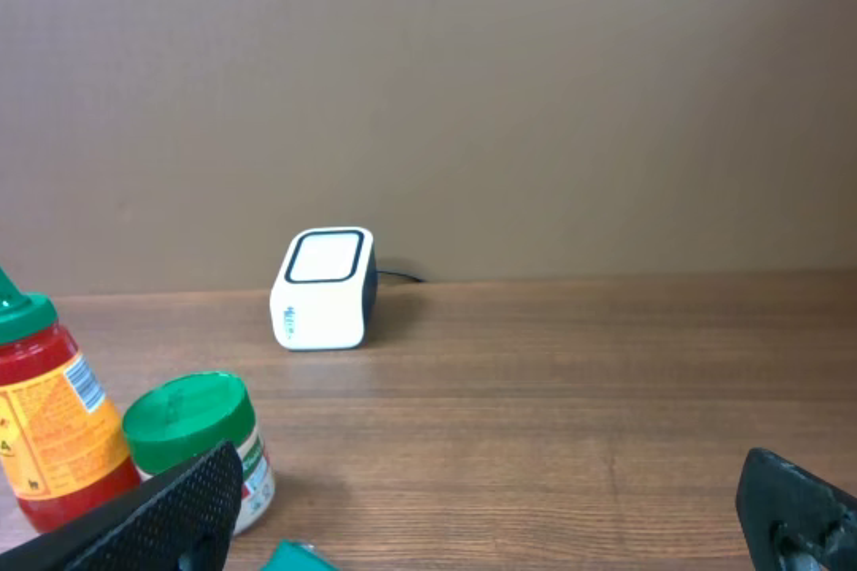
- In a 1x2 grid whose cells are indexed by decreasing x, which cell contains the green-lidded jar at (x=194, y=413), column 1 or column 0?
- column 1
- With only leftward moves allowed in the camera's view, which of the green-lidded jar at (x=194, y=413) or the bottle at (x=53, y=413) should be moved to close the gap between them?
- the green-lidded jar
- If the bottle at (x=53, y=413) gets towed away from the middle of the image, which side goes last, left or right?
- right
